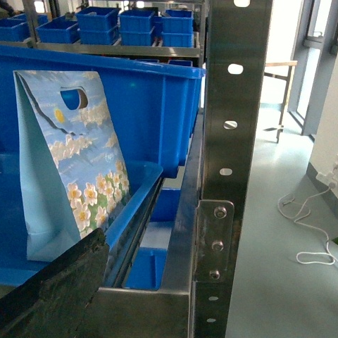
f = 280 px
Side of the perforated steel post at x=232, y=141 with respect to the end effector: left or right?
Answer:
right
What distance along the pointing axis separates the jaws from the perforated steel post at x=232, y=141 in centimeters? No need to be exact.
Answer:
16
